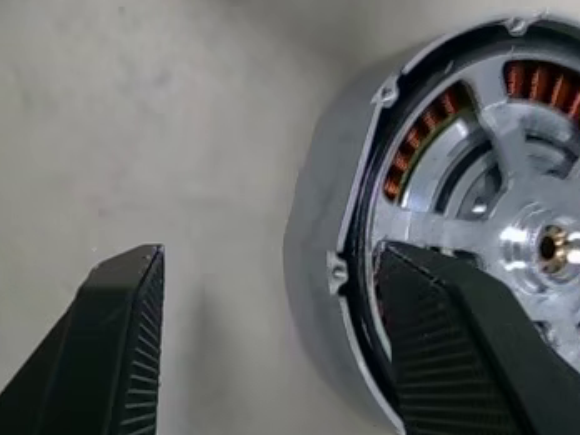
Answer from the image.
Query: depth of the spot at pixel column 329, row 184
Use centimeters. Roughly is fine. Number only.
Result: 13
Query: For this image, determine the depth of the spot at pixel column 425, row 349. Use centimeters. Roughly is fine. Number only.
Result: 8
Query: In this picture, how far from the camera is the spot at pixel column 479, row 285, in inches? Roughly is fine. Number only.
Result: 3
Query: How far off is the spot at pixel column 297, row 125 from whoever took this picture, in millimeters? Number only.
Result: 144
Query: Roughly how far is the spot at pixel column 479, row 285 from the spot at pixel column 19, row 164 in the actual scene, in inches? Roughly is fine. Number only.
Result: 3
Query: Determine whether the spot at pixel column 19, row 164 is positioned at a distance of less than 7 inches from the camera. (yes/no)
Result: Yes
